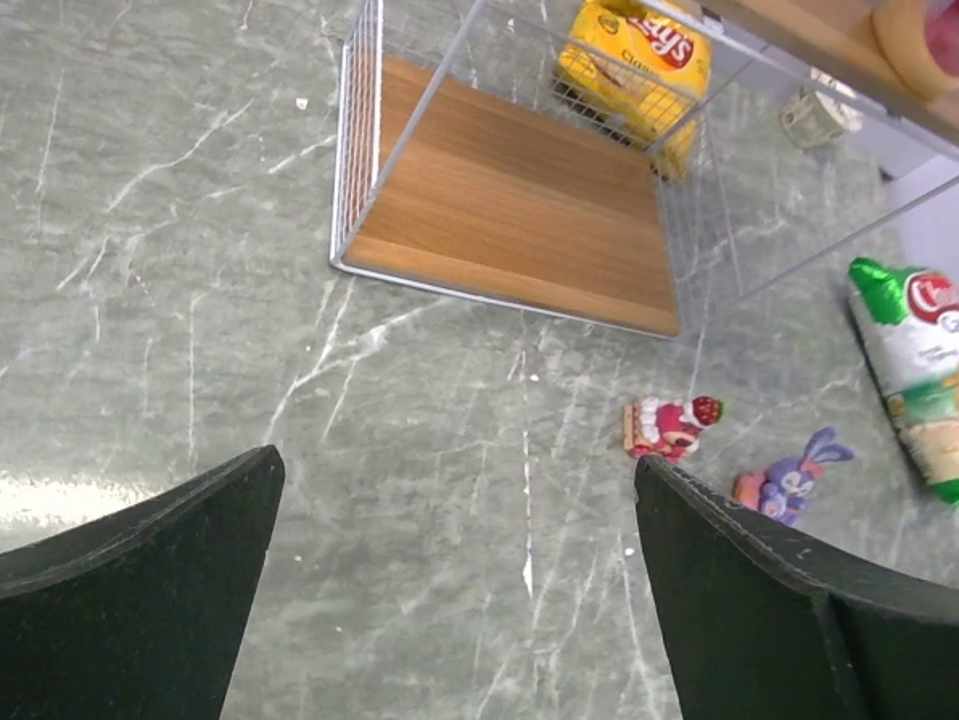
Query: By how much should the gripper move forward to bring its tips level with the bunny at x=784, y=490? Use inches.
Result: 7.0 in
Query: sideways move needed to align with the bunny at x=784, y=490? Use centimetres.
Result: 24.6 cm to the right
